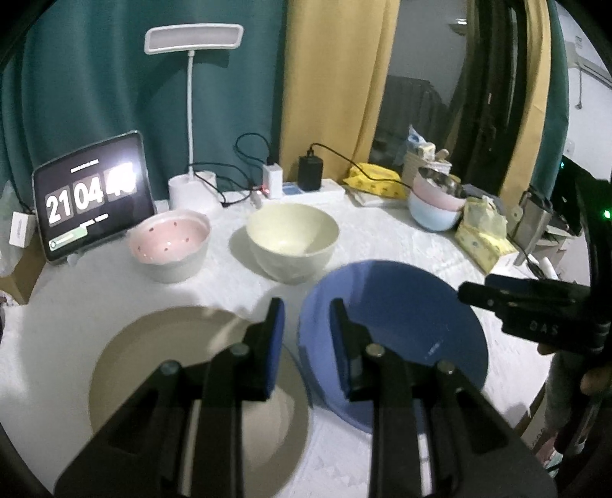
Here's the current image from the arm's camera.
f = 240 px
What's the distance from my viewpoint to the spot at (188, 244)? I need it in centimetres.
Approximately 32.9 centimetres.
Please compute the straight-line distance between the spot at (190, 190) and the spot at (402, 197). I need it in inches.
Somewhere around 17.1 inches.
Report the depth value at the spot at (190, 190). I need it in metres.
Close to 0.372 metres.
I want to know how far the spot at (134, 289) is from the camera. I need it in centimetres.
I'd estimate 25.5 centimetres.
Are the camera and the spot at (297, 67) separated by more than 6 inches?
Yep.
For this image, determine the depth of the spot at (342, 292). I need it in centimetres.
It's about 21.6 centimetres away.
